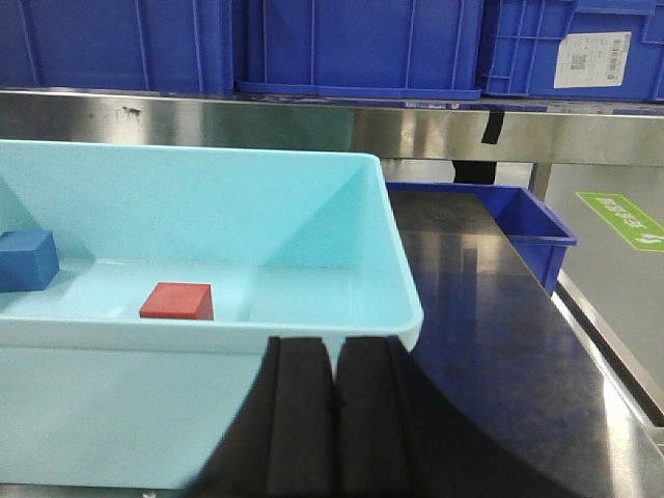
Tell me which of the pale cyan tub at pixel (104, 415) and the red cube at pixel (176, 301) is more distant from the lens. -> the red cube
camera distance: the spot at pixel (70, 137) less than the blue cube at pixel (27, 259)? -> no
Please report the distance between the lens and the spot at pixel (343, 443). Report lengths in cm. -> 7.8 cm
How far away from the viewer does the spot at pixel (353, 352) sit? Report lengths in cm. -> 10.3 cm
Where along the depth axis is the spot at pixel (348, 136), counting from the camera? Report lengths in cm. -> 59.3 cm
